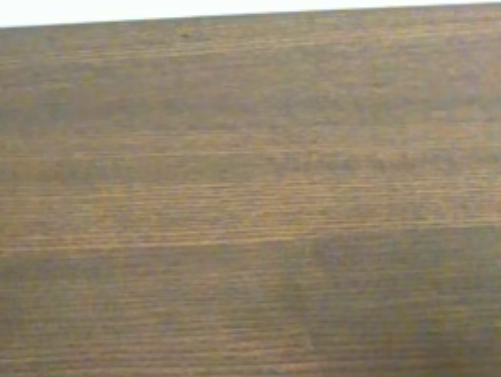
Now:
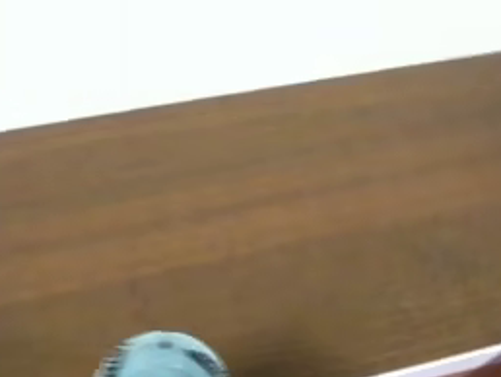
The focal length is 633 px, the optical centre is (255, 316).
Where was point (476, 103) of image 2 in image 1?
out of view
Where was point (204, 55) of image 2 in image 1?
out of view
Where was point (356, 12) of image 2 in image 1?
out of view
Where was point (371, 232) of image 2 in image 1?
out of view
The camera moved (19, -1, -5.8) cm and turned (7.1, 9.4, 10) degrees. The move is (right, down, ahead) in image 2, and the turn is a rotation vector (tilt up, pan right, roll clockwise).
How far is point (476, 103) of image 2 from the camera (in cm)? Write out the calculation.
In image 1: out of view, so can't triangulate
Estimated depth ≈ 49.2 cm
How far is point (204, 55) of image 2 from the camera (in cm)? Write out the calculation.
In image 1: out of view, so can't triangulate
Estimated depth ≈ 44.5 cm
